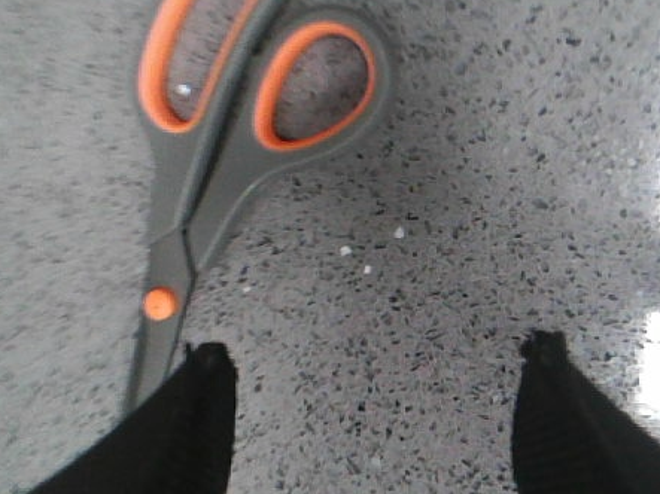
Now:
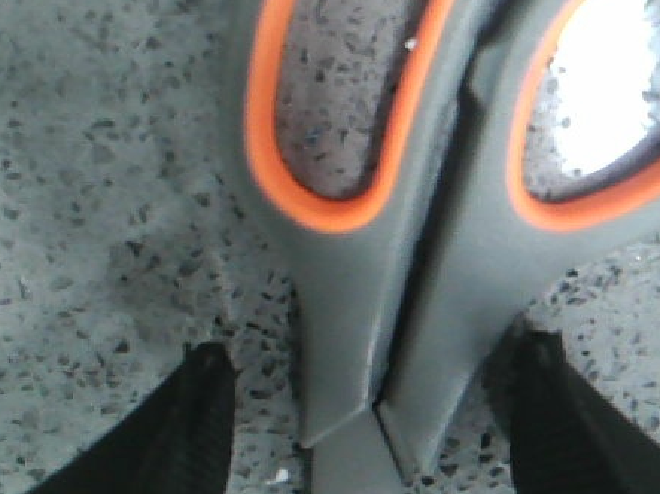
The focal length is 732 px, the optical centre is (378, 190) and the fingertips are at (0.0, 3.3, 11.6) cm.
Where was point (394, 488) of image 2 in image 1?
[185, 277]
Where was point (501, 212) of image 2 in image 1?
[249, 134]
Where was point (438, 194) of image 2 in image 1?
[227, 124]
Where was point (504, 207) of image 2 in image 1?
[251, 132]
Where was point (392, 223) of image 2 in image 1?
[199, 133]
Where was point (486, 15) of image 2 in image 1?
[259, 40]
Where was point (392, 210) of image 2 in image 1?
[199, 126]
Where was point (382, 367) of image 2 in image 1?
[189, 209]
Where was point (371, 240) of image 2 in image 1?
[188, 140]
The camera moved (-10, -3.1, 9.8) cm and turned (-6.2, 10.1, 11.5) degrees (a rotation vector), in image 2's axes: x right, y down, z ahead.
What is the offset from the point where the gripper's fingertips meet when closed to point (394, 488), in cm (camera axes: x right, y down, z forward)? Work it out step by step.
In image 1: (185, 277)
Lens distortion: small
With the camera's turn undone = (185, 277) rotated by (6.2, -10.1, -11.5) degrees = (57, 253)
Parallax in x = 57 − 394 = -337 px
Pixels from centre = 57 − 378 = -321 px
Depth = (focal length × move right − pixels from centre × move ahead) ÷ parallax = (732 × (-10) − (-321) × 9.8) ÷ (-337) = (-7320 − (-3145.8)) ÷ (-337) = -4174.2 ÷ (-337) = 12.4 cm
Right of the camera = (x − centre x) × depth ÷ focal length = (394 − 378) × 12.4 ÷ 732 = 0.3 cm
Down from the camera = (y − centre y) × depth ÷ focal length = (488 − 190) × 12.4 ÷ 732 = 5.0 cm
From the fingertips = (right, down, depth) − fingertips = (0.3, 5.0, 12.4) − (0.0, 3.3, 11.6) = (0.3, 1.7, 0.8) cm
Is that point where the fingertips would close? no
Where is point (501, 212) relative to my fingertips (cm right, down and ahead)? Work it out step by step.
In image 1: (249, 134)
Lens distortion: small
With the camera's turn undone = (249, 134) rotated by (6.2, -10.1, -11.5) degrees = (91, 91)
Parallax in x = 91 − 501 = -410 px
Pixels from centre = 91 − 378 = -287 px
Depth = (focal length × move right − pixels from centre × move ahead) ÷ parallax = (732 × (-10) − (-287) × 9.8) ÷ (-410) = (-7320 − (-2812.6)) ÷ (-410) = -4507.4 ÷ (-410) = 11.0 cm
Right of the camera = (x − centre x) × depth ÷ focal length = (501 − 378) × 11.0 ÷ 732 = 1.8 cm
Down from the camera = (y − centre y) × depth ÷ focal length = (212 − 190) × 11.0 ÷ 732 = 0.3 cm
From the fingertips = (right, down, depth) − fingertips = (1.8, 0.3, 11.0) − (0.0, 3.3, 11.6) = (1.8, -3.0, -0.6) cm
Is that point where the fingertips would close? no
